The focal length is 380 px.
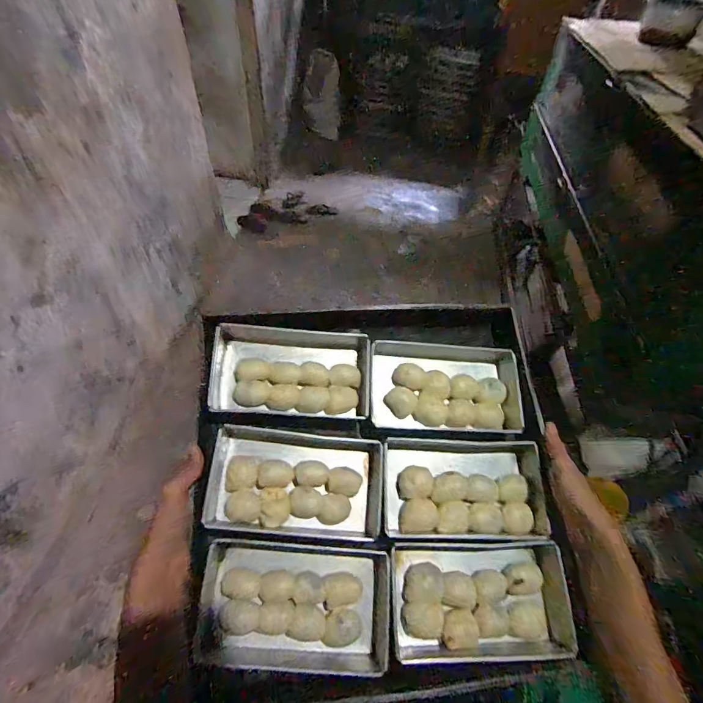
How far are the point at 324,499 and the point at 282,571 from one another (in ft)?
0.320

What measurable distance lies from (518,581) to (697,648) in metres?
0.163

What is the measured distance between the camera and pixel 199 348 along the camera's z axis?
478 millimetres

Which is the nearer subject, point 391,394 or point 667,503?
point 667,503

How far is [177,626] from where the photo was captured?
39.1cm

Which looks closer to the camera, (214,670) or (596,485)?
(214,670)

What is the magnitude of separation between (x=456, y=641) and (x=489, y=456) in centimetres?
22.6

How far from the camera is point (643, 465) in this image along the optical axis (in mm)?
410

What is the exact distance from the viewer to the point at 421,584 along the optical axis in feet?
1.542

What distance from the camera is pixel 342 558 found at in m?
0.480

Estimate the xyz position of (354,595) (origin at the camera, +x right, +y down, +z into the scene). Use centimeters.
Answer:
(0.4, 29.7, 46.4)

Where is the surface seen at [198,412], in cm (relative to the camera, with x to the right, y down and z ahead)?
(-18.6, 7.4, 46.4)

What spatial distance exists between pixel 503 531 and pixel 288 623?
288 millimetres

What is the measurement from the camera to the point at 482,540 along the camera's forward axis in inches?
18.60

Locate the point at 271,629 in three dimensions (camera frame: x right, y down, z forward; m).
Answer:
(-0.093, 0.321, 0.440)

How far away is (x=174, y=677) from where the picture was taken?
37.5 centimetres

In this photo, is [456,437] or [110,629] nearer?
[110,629]

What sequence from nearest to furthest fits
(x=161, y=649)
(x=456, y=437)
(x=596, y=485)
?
(x=161, y=649) < (x=596, y=485) < (x=456, y=437)

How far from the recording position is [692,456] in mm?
366

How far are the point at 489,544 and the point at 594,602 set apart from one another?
0.119m

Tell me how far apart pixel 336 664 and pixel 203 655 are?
0.481 ft

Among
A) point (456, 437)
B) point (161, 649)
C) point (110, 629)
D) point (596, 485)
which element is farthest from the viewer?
point (456, 437)

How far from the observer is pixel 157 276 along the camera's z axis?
428 mm
